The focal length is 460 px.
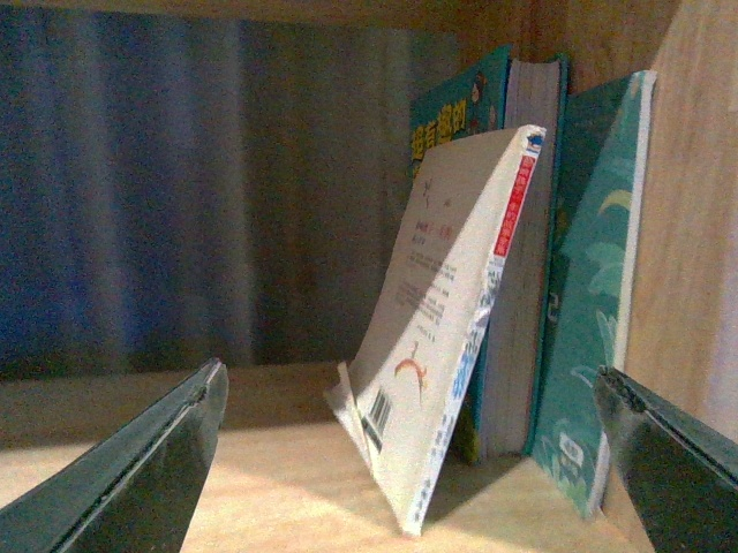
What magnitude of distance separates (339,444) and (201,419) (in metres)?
0.250

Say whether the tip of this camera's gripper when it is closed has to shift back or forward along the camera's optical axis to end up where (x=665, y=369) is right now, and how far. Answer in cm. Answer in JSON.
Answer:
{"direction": "forward", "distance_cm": 10.4}

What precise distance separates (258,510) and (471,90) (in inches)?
11.20

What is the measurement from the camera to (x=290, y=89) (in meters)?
0.511

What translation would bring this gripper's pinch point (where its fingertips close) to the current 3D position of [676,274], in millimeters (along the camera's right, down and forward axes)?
(125, -25, 97)

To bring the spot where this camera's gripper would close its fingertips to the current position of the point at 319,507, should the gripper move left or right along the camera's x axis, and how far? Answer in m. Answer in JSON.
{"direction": "left", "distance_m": 0.036}

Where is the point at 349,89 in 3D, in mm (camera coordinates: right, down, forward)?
(-21, -218, 516)

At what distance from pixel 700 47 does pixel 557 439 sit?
21.2 centimetres

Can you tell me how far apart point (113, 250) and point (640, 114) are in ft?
1.670

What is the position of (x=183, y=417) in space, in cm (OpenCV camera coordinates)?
(-3.3, 2.4, 8.2)

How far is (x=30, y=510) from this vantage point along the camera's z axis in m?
0.061

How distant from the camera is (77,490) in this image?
0.212 ft

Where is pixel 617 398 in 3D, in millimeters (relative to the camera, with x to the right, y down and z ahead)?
(51, 24, 94)

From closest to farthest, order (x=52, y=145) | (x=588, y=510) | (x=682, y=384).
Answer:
(x=682, y=384)
(x=588, y=510)
(x=52, y=145)

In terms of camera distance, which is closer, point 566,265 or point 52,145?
point 566,265

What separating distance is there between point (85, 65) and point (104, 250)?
0.628 feet

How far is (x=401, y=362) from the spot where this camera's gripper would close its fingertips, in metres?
0.195

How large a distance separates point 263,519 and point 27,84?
1.583 ft

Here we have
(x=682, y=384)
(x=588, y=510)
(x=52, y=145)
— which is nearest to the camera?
(x=682, y=384)

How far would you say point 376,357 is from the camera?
335 mm

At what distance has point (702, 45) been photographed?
18.3 centimetres

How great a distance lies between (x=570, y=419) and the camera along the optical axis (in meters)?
0.265

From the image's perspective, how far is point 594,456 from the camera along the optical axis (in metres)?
0.244

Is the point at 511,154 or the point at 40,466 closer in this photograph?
the point at 511,154

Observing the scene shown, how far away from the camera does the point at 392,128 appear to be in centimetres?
52.9

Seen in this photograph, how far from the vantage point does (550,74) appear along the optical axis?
255mm

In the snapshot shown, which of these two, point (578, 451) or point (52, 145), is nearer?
point (578, 451)
